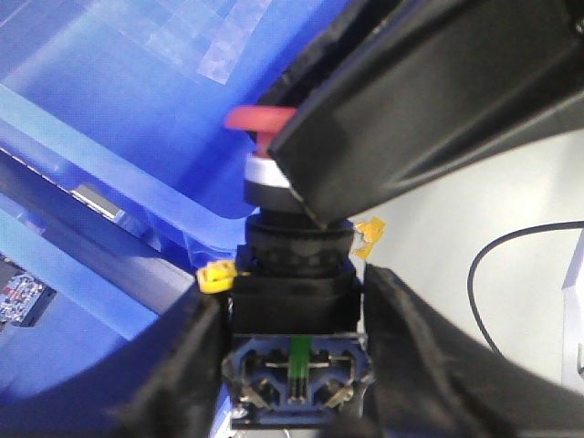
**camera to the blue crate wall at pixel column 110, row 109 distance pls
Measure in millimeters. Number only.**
404

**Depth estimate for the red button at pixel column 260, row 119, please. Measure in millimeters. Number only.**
101

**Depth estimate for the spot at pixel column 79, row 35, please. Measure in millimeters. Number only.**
421

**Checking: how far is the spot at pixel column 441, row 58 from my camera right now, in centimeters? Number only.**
7.9

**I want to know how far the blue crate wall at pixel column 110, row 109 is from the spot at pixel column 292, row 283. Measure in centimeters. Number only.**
35.4

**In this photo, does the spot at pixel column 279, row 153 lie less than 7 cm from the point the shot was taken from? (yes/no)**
no

